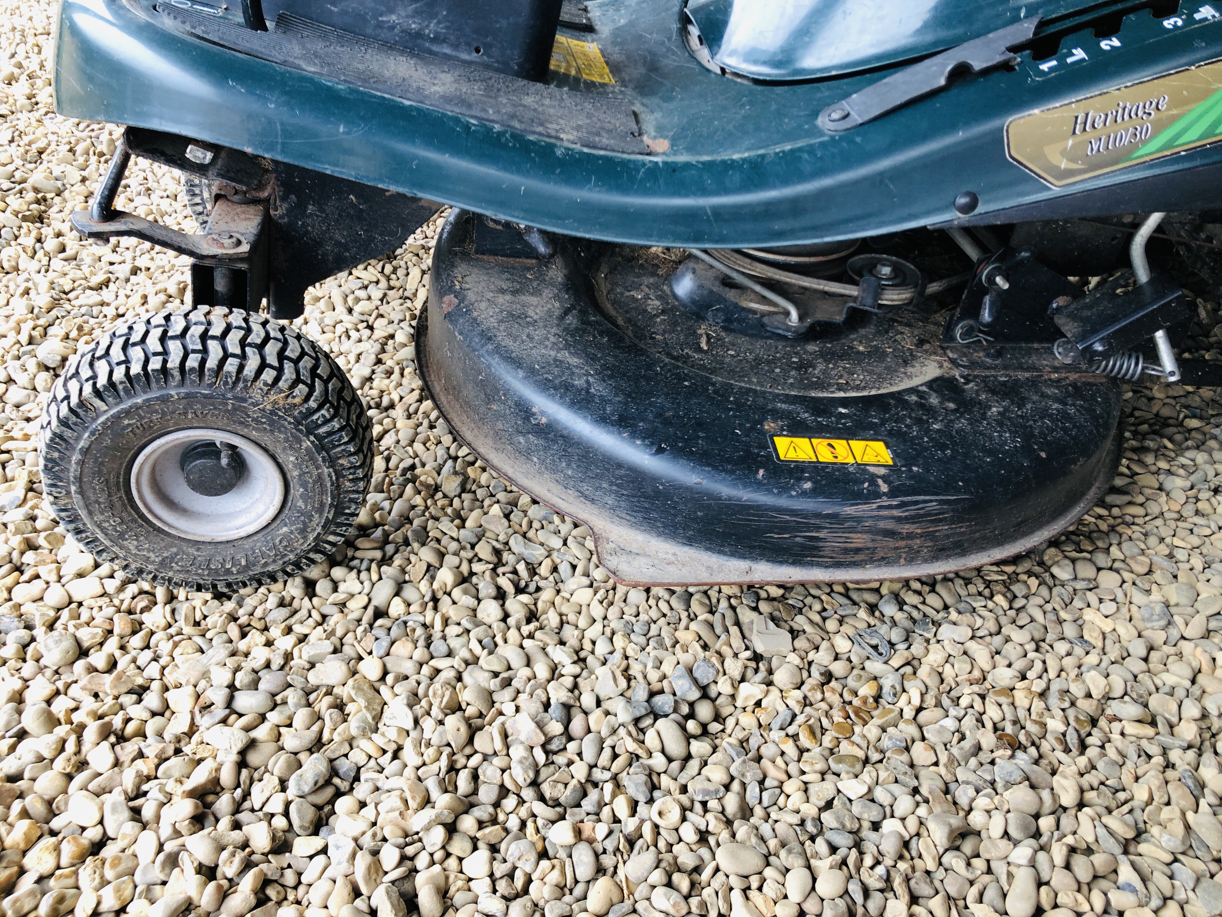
the wheel hub cap at pixel x=207, y=484 - width (feet): 0.5
the knobby turf tire at pixel x=212, y=398 real width (feet): 0.9
Distance (the black mower deck at pixel x=746, y=427, the wheel hub cap at pixel x=207, y=484) (feet): 1.6
